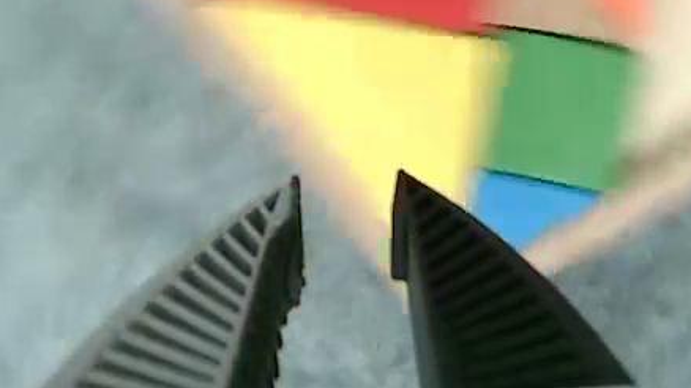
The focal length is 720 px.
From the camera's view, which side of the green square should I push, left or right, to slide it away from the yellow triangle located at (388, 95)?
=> Left.
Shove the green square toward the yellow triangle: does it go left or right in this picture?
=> Left.
